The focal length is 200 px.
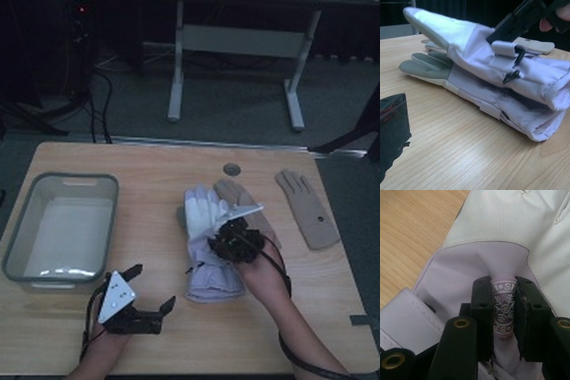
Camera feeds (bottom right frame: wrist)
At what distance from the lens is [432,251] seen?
0.205 meters

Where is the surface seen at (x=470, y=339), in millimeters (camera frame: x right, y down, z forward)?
(-1, 17, 62)

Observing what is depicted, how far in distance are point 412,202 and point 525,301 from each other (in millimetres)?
207

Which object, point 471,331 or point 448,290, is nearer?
point 471,331

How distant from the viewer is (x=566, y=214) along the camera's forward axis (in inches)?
4.26

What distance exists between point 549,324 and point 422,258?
0.160m

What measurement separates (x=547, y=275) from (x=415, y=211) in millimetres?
175

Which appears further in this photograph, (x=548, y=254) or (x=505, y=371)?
(x=548, y=254)

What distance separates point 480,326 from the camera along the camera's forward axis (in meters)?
0.075

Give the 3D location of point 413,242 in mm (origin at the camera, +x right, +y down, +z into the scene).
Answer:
(-65, -45, 210)

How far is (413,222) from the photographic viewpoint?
0.723 feet

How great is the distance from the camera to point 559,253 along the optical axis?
11.5 cm

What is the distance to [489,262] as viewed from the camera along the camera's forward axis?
100mm

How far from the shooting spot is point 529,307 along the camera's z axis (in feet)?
0.247

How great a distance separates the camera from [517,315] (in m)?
0.089

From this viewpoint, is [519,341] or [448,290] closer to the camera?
[519,341]

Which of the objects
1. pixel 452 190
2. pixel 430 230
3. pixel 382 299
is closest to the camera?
pixel 382 299

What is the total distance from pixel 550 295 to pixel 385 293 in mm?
151

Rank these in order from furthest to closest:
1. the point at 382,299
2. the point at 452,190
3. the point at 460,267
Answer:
the point at 452,190
the point at 382,299
the point at 460,267

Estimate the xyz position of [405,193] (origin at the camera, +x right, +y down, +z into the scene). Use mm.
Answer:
(-84, -111, 238)

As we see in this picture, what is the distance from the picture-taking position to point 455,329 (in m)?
0.068
